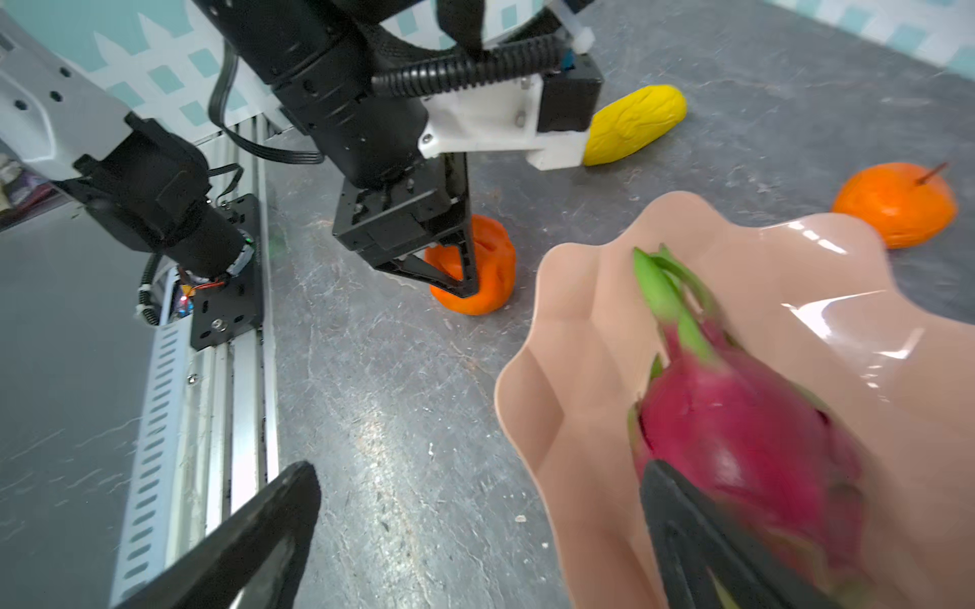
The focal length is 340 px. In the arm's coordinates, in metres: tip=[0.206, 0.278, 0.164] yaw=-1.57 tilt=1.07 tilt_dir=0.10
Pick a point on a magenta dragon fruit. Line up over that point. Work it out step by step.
Magenta dragon fruit: at (746, 432)
Going straight down, the gripper lands at: (517, 515)
Offset right in the picture: about 0.103 m
Offset up in the picture: about 0.022 m
Picture right, in the arm's axes = (cos(yaw), sin(yaw)) = (cos(-1.57), sin(-1.57)) = (0.001, -1.000)
Picture up, in the arm's axes = (-sin(yaw), cos(yaw)) = (1.000, 0.001)
Move = offset right * picture right + offset up * picture up = 0.103 * (0.001, -1.000) + 0.022 * (1.000, 0.001) = (0.022, -0.103) m
Goal = tip + move = (0.206, 0.278) + (0.022, -0.103) = (0.228, 0.175) m
Length of the move = sqrt(0.022^2 + (-0.103)^2) = 0.105 m
Lined up already (within 0.02 m)? 0.105 >= 0.02, so no
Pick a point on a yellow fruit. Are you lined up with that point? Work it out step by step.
Yellow fruit: at (645, 115)
Going straight down, the gripper lands at: (517, 515)
Offset right in the picture: about 0.148 m
Offset up in the picture: about 0.303 m
Picture right, in the arm's axes = (cos(yaw), sin(yaw)) = (cos(-1.57), sin(-1.57)) = (0.001, -1.000)
Picture up, in the arm's axes = (-sin(yaw), cos(yaw)) = (1.000, 0.001)
Move = offset right * picture right + offset up * picture up = 0.148 * (0.001, -1.000) + 0.303 * (1.000, 0.001) = (0.303, -0.148) m
Goal = tip + move = (0.206, 0.278) + (0.303, -0.148) = (0.509, 0.130) m
Length of the move = sqrt(0.303^2 + (-0.148)^2) = 0.337 m
Lined up (within 0.02 m)? 0.337 >= 0.02, so no
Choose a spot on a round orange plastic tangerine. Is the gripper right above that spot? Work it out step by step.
Round orange plastic tangerine: at (492, 244)
Going straight down, the gripper lands at: (517, 515)
Offset right in the picture: about -0.003 m
Offset up in the picture: about 0.159 m
Picture right, in the arm's axes = (cos(yaw), sin(yaw)) = (cos(-1.57), sin(-1.57)) = (0.001, -1.000)
Picture up, in the arm's axes = (-sin(yaw), cos(yaw)) = (1.000, 0.001)
Move = offset right * picture right + offset up * picture up = -0.003 * (0.001, -1.000) + 0.159 * (1.000, 0.001) = (0.159, 0.003) m
Goal = tip + move = (0.206, 0.278) + (0.159, 0.003) = (0.365, 0.281) m
Length of the move = sqrt(0.159^2 + 0.003^2) = 0.159 m
Lined up (within 0.02 m)? 0.159 >= 0.02, so no
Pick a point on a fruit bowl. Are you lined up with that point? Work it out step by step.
Fruit bowl: at (820, 315)
Going straight down, the gripper lands at: (517, 515)
Offset right in the picture: about 0.202 m
Offset up in the picture: about 0.096 m
Picture right, in the arm's axes = (cos(yaw), sin(yaw)) = (cos(-1.57), sin(-1.57)) = (0.001, -1.000)
Picture up, in the arm's axes = (-sin(yaw), cos(yaw)) = (1.000, 0.001)
Move = offset right * picture right + offset up * picture up = 0.202 * (0.001, -1.000) + 0.096 * (1.000, 0.001) = (0.096, -0.202) m
Goal = tip + move = (0.206, 0.278) + (0.096, -0.202) = (0.302, 0.076) m
Length of the move = sqrt(0.096^2 + (-0.202)^2) = 0.224 m
Lined up (within 0.02 m)? 0.224 >= 0.02, so no
